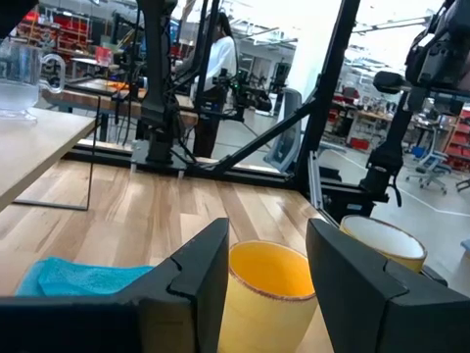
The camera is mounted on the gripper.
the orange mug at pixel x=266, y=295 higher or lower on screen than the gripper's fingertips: Lower.
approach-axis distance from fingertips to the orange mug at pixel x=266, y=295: 3.9 inches.
